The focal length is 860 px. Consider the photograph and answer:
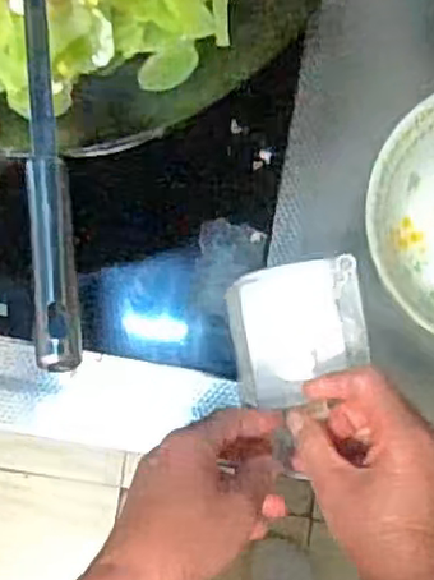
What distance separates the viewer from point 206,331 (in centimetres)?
57.3

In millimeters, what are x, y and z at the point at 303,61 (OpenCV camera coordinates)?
(57, -150, 609)

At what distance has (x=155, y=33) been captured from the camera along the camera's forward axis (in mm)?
531

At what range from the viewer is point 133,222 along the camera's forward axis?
1.864 feet

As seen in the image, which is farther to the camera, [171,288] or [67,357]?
[171,288]

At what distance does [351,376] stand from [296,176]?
0.161m

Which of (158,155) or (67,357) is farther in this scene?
(158,155)

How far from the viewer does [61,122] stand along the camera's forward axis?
52.1 cm

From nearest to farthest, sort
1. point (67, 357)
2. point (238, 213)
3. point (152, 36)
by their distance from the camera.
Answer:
point (67, 357), point (152, 36), point (238, 213)

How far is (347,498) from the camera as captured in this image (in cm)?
45.6

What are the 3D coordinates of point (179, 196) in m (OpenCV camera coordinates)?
(-0.025, -0.060, 0.578)

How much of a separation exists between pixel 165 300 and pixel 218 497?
0.634 ft

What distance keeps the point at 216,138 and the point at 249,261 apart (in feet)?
0.276

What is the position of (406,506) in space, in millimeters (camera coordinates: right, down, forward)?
(98, 112, 440)

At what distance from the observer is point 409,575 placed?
1.399 ft

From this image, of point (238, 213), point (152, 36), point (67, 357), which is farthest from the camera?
point (238, 213)

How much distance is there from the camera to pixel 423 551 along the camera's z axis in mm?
430

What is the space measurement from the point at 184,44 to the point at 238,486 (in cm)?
25.9

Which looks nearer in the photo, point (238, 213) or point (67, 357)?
point (67, 357)

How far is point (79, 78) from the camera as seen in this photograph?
0.527 metres

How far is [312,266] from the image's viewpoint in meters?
0.553

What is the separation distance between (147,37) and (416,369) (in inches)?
10.81

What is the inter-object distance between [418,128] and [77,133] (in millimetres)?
212
